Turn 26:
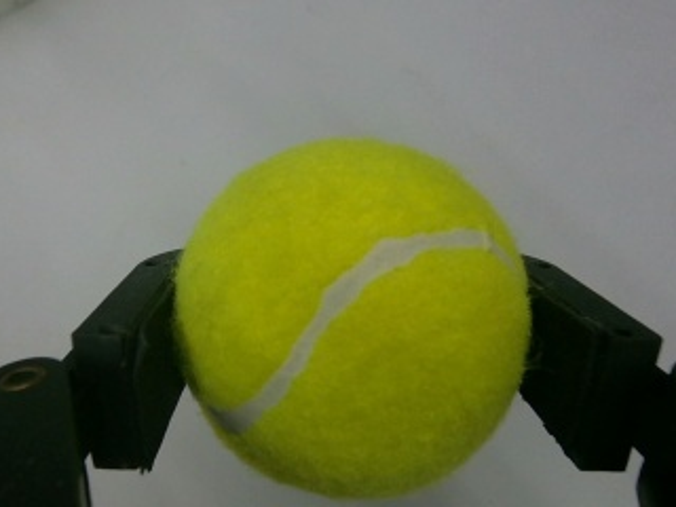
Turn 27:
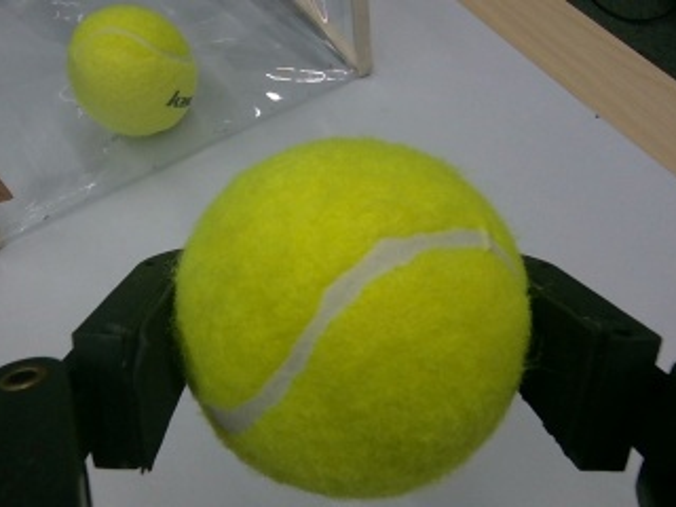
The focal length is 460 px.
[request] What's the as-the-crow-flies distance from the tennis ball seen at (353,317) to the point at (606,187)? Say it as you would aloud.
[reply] Two hundred sixty-six millimetres.
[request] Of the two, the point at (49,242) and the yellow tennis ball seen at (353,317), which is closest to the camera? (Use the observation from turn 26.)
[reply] The yellow tennis ball seen at (353,317).
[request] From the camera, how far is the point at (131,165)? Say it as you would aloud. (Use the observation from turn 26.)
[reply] One hundred eighty-five millimetres.
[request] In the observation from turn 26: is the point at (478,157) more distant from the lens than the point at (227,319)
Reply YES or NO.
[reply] YES.
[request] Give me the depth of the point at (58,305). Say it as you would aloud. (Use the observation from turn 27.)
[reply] Two hundred eighteen millimetres.
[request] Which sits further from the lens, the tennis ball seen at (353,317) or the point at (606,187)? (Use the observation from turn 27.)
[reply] The point at (606,187).
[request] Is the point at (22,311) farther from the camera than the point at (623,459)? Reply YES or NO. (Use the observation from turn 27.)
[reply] YES.
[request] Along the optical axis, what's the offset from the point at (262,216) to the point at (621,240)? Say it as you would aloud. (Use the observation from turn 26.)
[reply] One hundred eighteen millimetres.
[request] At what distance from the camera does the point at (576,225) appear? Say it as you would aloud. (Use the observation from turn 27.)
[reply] Two hundred sixty-three millimetres.
